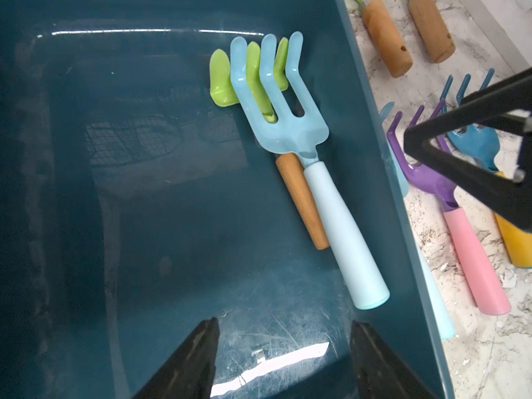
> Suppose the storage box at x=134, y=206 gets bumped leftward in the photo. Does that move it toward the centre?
no
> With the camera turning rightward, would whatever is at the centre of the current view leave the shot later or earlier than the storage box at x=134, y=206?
later
